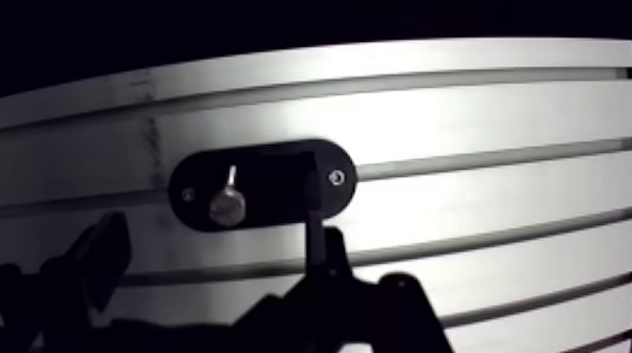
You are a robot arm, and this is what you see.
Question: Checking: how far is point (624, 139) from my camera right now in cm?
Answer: Point (624, 139) is at a depth of 27.7 cm.

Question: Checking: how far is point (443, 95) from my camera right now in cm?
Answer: Point (443, 95) is at a depth of 26.0 cm.

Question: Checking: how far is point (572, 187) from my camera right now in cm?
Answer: Point (572, 187) is at a depth of 27.1 cm.

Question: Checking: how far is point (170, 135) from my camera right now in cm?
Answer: Point (170, 135) is at a depth of 25.3 cm.

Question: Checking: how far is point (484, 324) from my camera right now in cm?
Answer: Point (484, 324) is at a depth of 27.7 cm.

